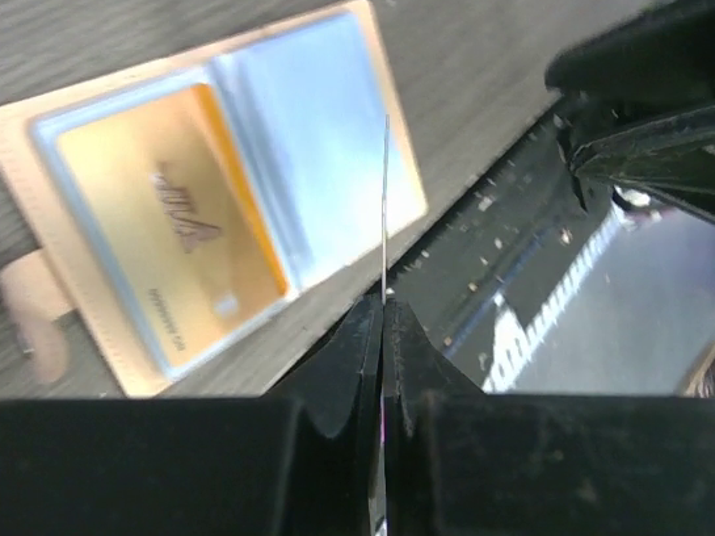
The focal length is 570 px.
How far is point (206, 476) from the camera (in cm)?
3.1
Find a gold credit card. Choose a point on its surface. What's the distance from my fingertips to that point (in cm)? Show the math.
Where the fingertips would meet: at (377, 306), depth ≈ 14.9 cm
Gold credit card: at (151, 159), depth ≈ 18.4 cm
Forward = object depth - fingertip depth = 18.4 - 14.9 = 3.5 cm
Right of the fingertips ≈ -7.4 cm
Down from the fingertips ≈ -4.3 cm
Total distance = √(forward² + right² + down²) = √(3.5² + (-7.4)² + (-4.3)²) = 9.2 cm
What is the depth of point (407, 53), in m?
0.272
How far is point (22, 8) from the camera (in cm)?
16.0
